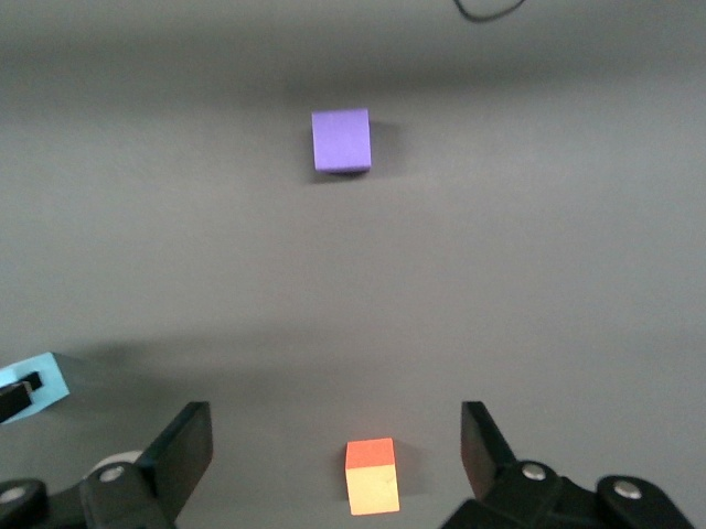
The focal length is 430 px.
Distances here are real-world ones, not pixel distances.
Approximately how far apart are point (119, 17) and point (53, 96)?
4.99 inches

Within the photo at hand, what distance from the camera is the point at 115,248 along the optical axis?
1.778ft

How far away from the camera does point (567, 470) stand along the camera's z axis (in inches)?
22.41

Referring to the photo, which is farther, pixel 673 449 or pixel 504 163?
pixel 673 449

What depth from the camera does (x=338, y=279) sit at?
54.2 cm

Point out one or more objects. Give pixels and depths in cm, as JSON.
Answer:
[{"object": "purple block", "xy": [341, 140], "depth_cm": 46.5}, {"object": "orange block", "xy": [373, 475], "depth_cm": 51.4}]

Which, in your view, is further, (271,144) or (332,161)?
(271,144)

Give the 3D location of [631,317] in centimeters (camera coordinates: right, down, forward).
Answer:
(35.3, 6.6, 54.1)

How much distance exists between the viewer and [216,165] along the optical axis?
20.73 inches

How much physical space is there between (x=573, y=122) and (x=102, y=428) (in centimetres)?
72.6

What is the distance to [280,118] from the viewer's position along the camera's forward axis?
1.699 ft

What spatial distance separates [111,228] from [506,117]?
0.510 meters

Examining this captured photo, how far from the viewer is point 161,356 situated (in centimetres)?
55.9

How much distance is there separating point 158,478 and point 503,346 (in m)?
0.500

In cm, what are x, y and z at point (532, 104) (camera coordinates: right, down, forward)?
(21.2, -19.5, 51.0)

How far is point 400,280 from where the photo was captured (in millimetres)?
541

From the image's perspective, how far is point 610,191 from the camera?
522 millimetres

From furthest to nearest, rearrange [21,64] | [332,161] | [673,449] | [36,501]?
[673,449], [21,64], [332,161], [36,501]
